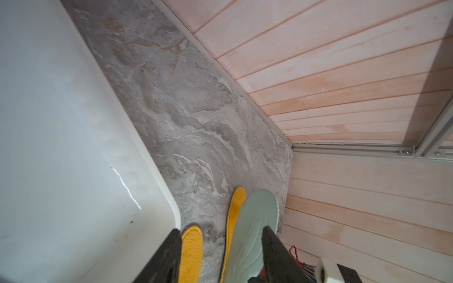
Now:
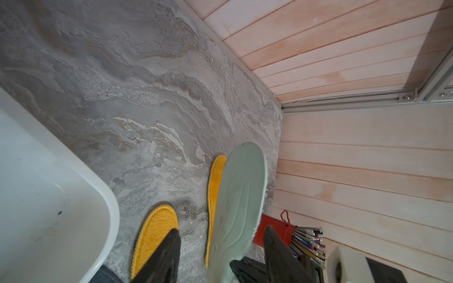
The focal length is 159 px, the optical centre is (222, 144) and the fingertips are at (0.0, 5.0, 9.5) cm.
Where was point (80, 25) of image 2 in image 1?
[164, 93]
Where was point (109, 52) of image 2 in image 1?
[177, 109]
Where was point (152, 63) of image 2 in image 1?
[200, 115]
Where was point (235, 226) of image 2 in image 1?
[254, 249]
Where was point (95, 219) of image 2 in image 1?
[161, 229]
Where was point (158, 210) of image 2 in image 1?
[190, 230]
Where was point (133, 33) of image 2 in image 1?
[192, 95]
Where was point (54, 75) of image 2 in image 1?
[145, 125]
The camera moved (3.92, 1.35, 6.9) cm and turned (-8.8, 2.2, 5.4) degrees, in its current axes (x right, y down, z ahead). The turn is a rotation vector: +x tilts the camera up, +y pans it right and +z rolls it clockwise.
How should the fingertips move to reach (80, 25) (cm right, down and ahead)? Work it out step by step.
Same point in image 1: (164, 93)
Lens distortion: small
Corrected for the turn = (164, 93) rotated by (8.8, -2.2, -5.4) degrees = (147, 70)
Parallax in x = 147 - 80 = 67 px
Pixels from centre = 147 - 222 = -75 px
Depth = (focal length · move right - pixels from centre · move ahead) / parallax = (159 · 3.92 - (-75) · 6.9) / 67 = (623.28 - (-517.5)) / 67 = 1140.78 / 67 = 17.0 cm
Right of the camera ≈ -15.3 cm
Down from the camera ≈ -12.0 cm
From the fingertips = (right, down, depth) - fingertips = (-15.3, -12.0, 17.0) - (0.0, 5.0, 9.5) = (-15.3, -17.0, 7.5) cm
Between the fingers? no
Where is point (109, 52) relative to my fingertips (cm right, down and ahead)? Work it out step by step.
Same point in image 1: (177, 109)
Lens distortion: small
Corrected for the turn = (177, 109) rotated by (8.8, -2.2, -5.4) degrees = (164, 87)
Parallax in x = 164 - 109 = 55 px
Pixels from centre = 164 - 222 = -58 px
Depth = (focal length · move right - pixels from centre · move ahead) / parallax = (159 · 3.92 - (-58) · 6.9) / 55 = (623.28 - (-400.2)) / 55 = 1023.48 / 55 = 18.6 cm
Right of the camera ≈ -13.3 cm
Down from the camera ≈ -10.2 cm
From the fingertips = (right, down, depth) - fingertips = (-13.3, -10.2, 18.6) - (0.0, 5.0, 9.5) = (-13.3, -15.2, 9.1) cm
Between the fingers? no
